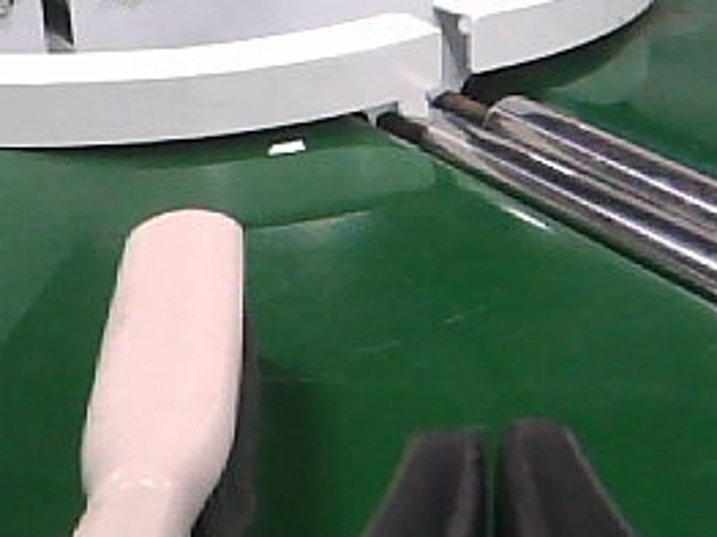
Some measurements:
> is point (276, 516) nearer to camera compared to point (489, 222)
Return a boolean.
true
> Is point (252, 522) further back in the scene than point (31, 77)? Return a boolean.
false
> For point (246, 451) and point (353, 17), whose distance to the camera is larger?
point (353, 17)
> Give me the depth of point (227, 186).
approx. 23.7 inches
